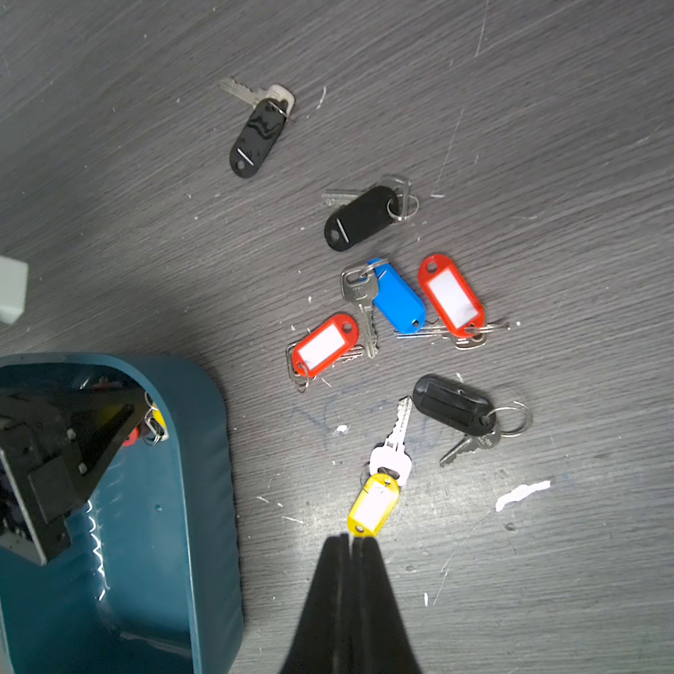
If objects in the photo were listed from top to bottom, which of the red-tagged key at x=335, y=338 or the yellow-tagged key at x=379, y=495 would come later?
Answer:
the yellow-tagged key
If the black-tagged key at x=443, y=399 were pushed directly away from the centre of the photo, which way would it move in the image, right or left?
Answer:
right
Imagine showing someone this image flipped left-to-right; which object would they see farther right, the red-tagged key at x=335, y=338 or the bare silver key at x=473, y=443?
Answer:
the red-tagged key
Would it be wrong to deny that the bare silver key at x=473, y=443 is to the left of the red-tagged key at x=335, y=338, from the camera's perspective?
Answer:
no
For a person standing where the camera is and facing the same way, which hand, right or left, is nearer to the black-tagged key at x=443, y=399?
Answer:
right
